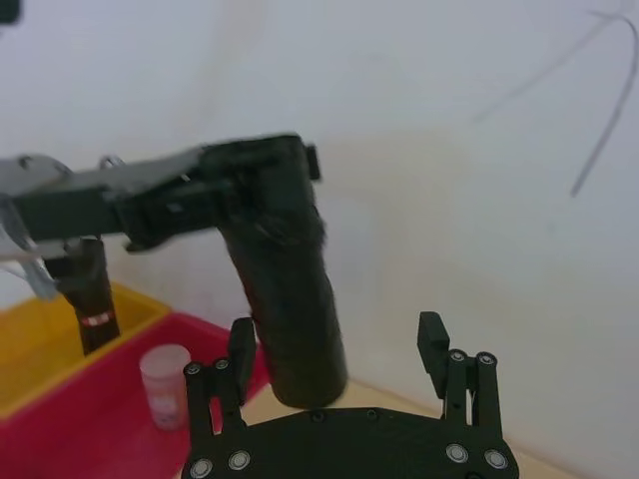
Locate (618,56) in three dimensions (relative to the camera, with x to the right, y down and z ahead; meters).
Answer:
(0.170, -0.105, 0.222)

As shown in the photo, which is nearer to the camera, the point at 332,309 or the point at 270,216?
the point at 270,216

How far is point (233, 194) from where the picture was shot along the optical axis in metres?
0.159

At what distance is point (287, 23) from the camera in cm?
31.6

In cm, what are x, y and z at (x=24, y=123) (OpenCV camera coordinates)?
(-40.1, -15.8, 52.5)

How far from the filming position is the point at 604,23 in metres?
0.220

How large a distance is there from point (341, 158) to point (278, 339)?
0.597 ft

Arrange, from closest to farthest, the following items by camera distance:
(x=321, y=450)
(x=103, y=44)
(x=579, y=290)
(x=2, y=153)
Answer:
(x=321, y=450) < (x=579, y=290) < (x=103, y=44) < (x=2, y=153)

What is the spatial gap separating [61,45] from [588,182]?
542 mm

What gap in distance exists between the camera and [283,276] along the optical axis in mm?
186

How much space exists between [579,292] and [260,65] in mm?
311

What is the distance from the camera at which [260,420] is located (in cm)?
38.2

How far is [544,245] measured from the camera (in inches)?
11.07

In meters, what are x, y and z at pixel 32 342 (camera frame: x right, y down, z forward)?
(-0.382, 0.137, 0.514)

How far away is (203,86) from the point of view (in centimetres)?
37.4

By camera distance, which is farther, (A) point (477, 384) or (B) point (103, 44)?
(B) point (103, 44)

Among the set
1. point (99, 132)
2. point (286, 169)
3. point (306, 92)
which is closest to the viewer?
point (286, 169)

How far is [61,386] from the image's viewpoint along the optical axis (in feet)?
1.248

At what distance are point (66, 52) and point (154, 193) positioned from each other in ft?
1.363

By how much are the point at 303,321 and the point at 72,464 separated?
34.4cm

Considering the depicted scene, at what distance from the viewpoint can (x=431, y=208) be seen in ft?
1.025

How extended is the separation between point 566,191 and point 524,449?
233 mm

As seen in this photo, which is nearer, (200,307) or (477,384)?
(477,384)
